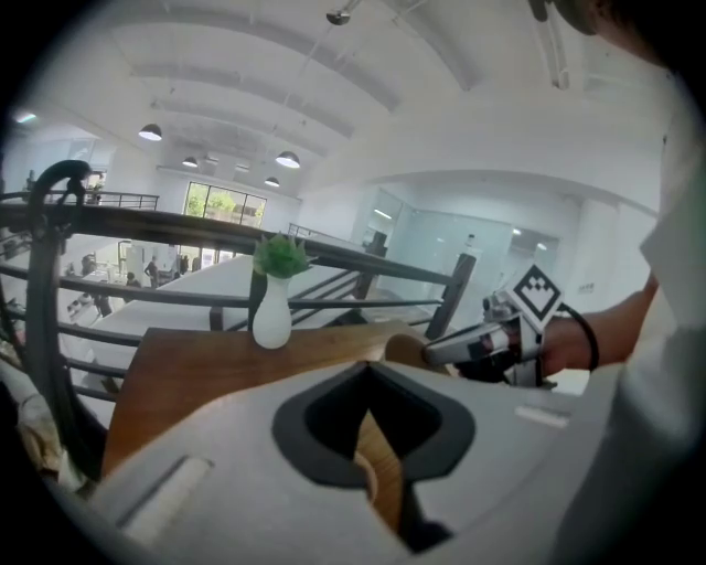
From the lens, the spot at x=387, y=268 is about 0.80 metres away.
The distance between the lens and the spot at x=350, y=131 is 3.38 metres.
A straight line from the spot at x=387, y=268 to the spot at x=394, y=150 would be 2.56 metres long.
In camera coordinates, the spot at x=482, y=192 has a depth of 2.85 metres.
In this photo, of the spot at x=261, y=263 and the spot at x=423, y=275, the more distant one is the spot at x=423, y=275.
In camera coordinates, the spot at x=394, y=150 has a depth of 2.29 metres.
